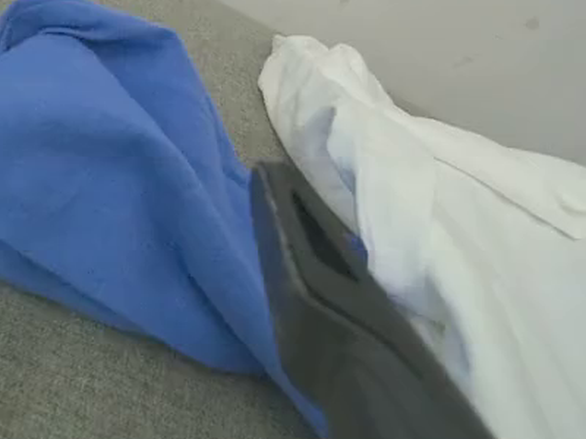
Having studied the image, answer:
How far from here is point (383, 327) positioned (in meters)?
0.08

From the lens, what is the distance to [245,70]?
0.34 metres

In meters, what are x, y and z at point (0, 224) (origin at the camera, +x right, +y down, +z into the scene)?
(-0.071, 0.003, 0.172)

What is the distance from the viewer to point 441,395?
0.251ft

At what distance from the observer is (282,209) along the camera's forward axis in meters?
0.10

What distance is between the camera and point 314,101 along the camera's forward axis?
0.30 meters

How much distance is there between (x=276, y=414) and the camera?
0.22 m

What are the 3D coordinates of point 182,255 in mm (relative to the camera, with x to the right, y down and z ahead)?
(-29, 10, 192)

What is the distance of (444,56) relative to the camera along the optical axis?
573mm

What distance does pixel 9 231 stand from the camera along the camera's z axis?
17.3cm

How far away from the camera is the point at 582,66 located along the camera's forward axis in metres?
0.58

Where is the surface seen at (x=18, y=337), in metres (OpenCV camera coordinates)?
(-0.069, 0.031, 0.183)
